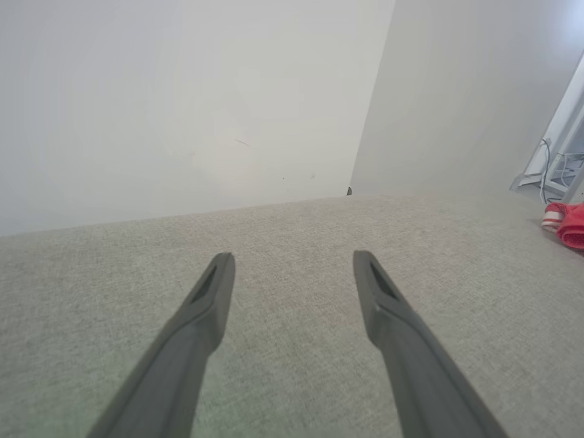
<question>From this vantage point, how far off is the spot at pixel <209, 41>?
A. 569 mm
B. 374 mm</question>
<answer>B</answer>
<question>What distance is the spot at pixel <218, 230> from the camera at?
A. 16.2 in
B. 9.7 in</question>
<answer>B</answer>
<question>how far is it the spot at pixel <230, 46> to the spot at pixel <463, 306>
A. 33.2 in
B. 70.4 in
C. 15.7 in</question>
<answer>C</answer>
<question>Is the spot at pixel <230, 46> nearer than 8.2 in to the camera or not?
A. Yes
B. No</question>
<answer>B</answer>
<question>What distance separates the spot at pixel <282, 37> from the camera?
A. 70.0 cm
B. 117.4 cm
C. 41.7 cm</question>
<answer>C</answer>
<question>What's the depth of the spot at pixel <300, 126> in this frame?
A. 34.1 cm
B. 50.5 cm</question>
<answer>B</answer>
